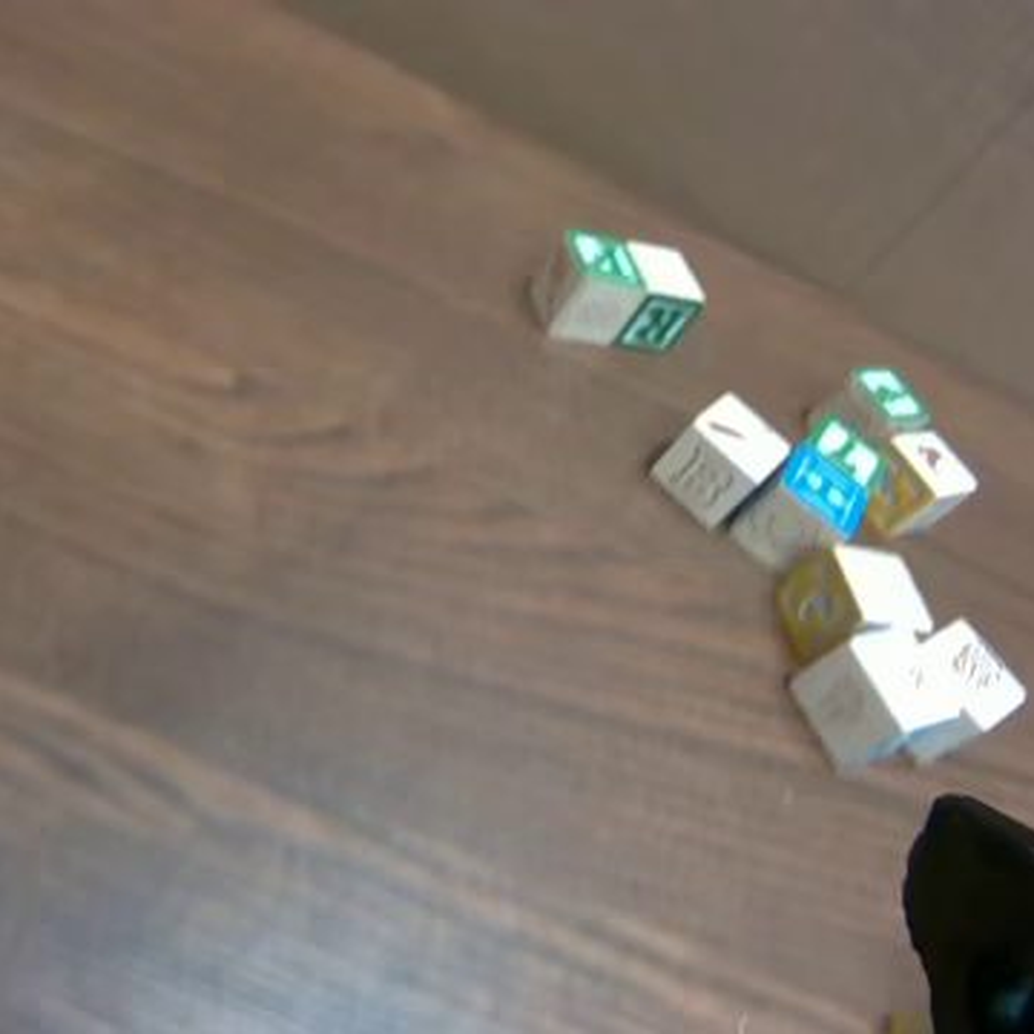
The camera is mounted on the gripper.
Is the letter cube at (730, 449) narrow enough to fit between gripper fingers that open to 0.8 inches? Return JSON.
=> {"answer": false}
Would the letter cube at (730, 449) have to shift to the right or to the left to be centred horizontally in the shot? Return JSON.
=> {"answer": "left"}
